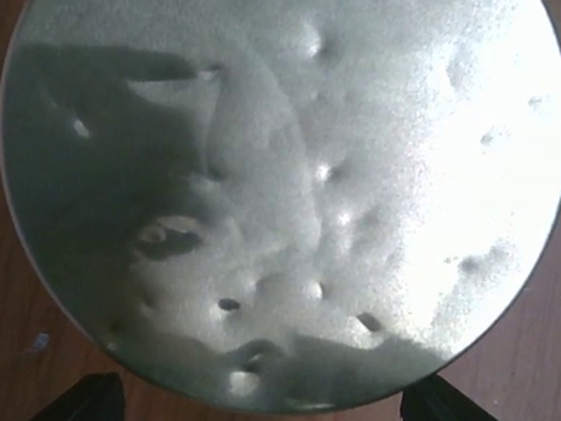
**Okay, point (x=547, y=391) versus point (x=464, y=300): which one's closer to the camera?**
Point (x=464, y=300).

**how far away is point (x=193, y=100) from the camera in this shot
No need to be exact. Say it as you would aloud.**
Eight centimetres.

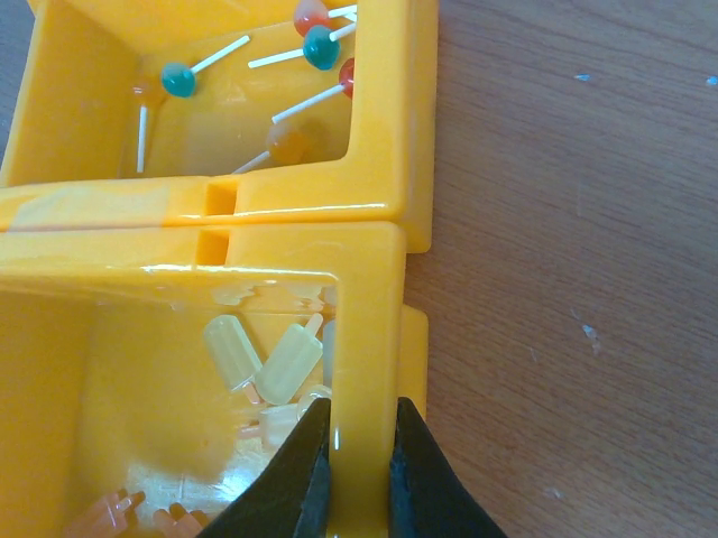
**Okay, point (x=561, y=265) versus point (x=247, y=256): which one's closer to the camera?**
Point (x=247, y=256).

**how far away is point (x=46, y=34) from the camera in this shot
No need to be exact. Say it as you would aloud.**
Seventeen centimetres.

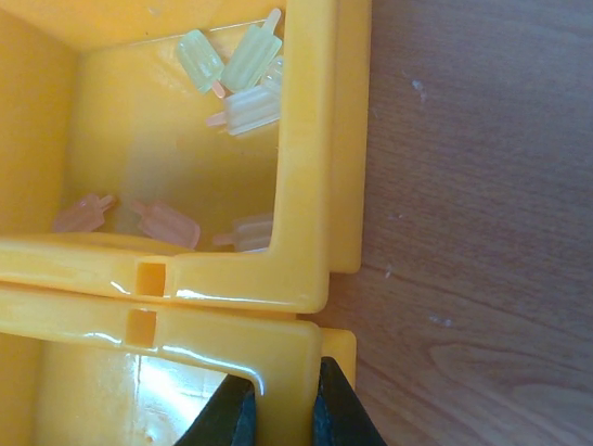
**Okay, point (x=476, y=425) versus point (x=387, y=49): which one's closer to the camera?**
Point (x=476, y=425).

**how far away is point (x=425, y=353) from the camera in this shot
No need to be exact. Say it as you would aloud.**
Fourteen centimetres.

